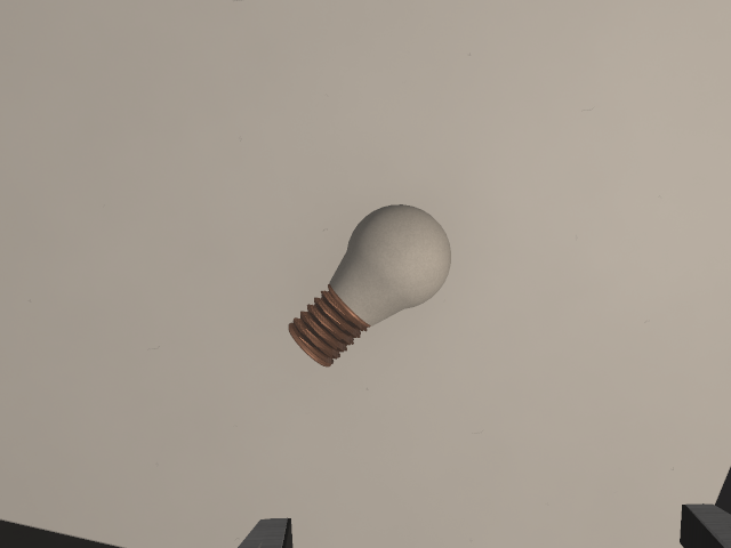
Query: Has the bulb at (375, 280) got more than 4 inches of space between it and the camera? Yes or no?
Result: yes
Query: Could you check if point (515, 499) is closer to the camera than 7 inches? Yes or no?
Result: no
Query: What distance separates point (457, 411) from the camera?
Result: approximately 12 inches
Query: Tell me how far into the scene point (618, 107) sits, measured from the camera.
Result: approximately 11 inches
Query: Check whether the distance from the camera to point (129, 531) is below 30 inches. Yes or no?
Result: yes
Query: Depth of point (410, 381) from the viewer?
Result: approximately 12 inches
